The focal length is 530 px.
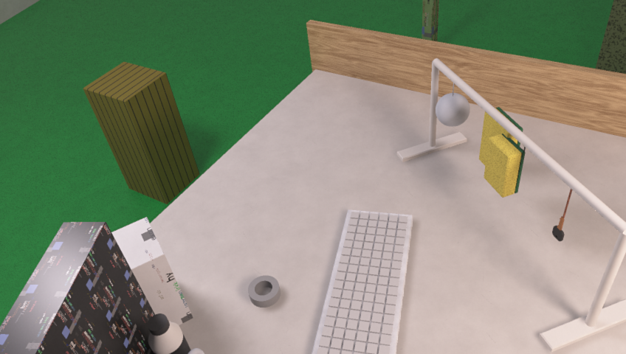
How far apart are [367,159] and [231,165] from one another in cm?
31.5

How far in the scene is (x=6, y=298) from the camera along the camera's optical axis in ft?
6.91

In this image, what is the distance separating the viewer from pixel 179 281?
1003 millimetres

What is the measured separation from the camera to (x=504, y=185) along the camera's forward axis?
899mm

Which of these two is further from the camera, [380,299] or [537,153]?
[380,299]

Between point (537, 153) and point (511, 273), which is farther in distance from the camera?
point (511, 273)

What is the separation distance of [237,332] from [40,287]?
35.6 centimetres

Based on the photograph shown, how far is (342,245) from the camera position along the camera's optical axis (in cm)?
100.6

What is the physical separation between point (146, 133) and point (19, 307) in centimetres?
162.9

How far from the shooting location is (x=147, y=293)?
2.789 ft

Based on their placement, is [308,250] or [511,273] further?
[308,250]

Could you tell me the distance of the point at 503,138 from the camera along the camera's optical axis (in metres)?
0.89

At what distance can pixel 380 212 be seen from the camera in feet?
3.48

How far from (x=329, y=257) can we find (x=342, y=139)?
35.9 centimetres

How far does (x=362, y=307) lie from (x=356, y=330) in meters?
0.05

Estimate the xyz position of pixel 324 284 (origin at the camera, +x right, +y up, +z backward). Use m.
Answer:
(0.021, -0.193, -0.961)

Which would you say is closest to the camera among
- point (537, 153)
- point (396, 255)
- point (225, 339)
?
point (537, 153)

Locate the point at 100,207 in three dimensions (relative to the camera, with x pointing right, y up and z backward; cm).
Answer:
(-97.6, -14.0, -244.9)

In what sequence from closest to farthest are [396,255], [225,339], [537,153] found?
[537,153], [225,339], [396,255]

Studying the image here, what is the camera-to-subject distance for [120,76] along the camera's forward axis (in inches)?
86.32

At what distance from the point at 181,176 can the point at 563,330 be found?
6.240ft

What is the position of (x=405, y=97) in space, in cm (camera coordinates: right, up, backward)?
(23.8, 20.4, -137.5)

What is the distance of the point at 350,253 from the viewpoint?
98.8 cm
